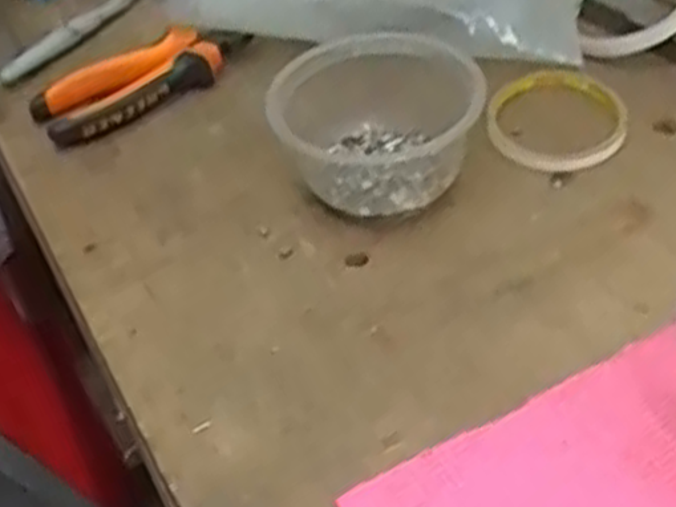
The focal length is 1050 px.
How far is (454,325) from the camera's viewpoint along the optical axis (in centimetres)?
51.6

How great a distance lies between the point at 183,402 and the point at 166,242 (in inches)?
4.63

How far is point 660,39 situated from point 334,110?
0.716ft

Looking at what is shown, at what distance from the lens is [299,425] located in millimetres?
487

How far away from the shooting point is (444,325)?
20.28 inches

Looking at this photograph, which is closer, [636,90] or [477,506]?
[477,506]

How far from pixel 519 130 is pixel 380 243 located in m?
0.125

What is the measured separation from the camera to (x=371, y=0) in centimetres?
67.4

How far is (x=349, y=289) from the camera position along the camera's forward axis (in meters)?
0.539

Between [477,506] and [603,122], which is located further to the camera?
[603,122]

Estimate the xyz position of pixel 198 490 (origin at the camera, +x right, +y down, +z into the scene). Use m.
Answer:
(-0.061, 0.105, 0.466)

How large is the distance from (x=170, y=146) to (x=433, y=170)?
0.172 meters

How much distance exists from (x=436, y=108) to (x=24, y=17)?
31.1 cm

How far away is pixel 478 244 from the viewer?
1.818 ft

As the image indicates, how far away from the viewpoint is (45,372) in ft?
4.202

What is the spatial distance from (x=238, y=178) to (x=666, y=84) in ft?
0.874

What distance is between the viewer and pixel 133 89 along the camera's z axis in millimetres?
657

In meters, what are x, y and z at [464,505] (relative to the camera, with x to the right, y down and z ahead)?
(0.052, 0.104, 0.429)

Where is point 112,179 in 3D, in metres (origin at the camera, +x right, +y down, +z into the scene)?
(-0.132, -0.043, 0.624)

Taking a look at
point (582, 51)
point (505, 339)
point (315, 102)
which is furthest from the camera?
point (582, 51)

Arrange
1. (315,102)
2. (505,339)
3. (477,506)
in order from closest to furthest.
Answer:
(477,506) → (505,339) → (315,102)

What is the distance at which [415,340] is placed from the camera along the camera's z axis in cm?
51.1
